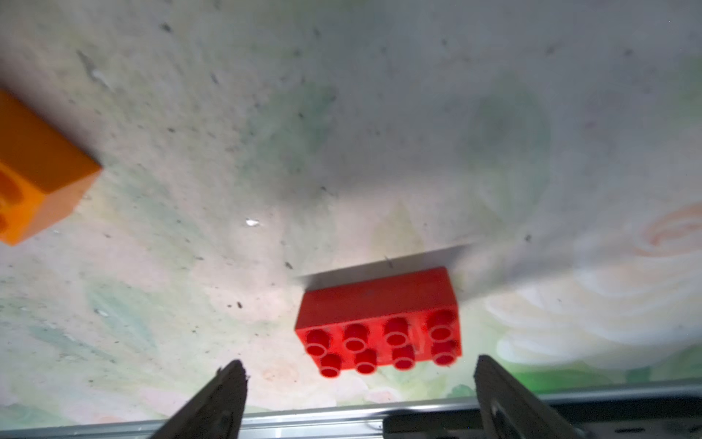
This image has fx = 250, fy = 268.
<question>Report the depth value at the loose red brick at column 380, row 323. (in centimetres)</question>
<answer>9.4cm</answer>
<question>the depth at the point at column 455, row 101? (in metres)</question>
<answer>0.069m</answer>
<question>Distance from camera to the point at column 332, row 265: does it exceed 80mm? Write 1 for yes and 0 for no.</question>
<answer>1</answer>
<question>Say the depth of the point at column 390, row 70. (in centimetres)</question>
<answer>6.6cm</answer>
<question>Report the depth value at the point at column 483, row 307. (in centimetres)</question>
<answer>11.2cm</answer>
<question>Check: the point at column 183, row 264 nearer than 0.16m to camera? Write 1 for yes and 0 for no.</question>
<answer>1</answer>
